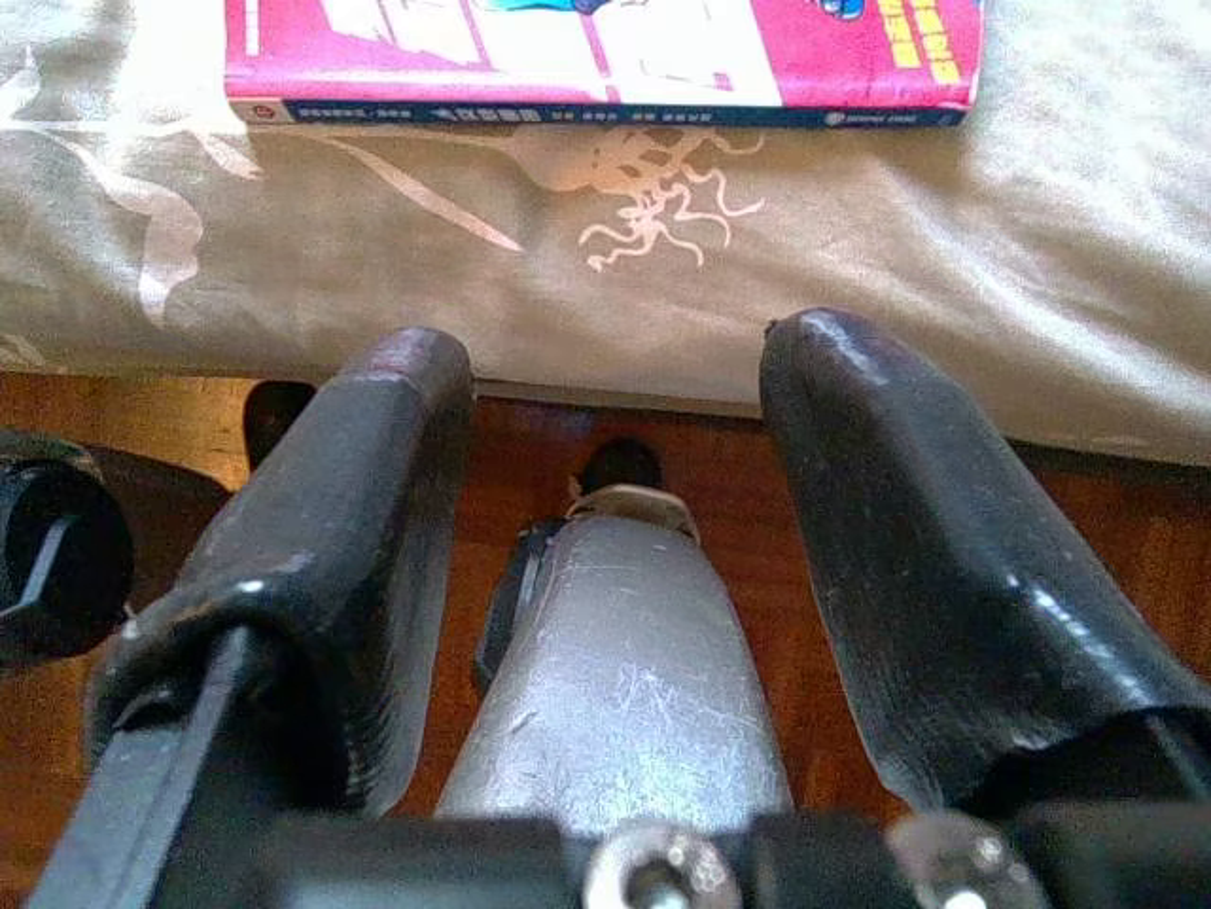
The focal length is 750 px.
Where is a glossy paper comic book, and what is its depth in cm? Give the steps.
Location: (309, 61)
Endpoints: (228, 63), (977, 63)
Span in the image = 977 - 228 = 749 px
Real span ≈ 21.6 cm
Distance = focal length × real span / span in the image = 750 × 21.6 / 749 = 21.6 cm
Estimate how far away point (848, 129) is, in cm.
21.7
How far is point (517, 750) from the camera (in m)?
0.144
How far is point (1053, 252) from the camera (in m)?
0.220
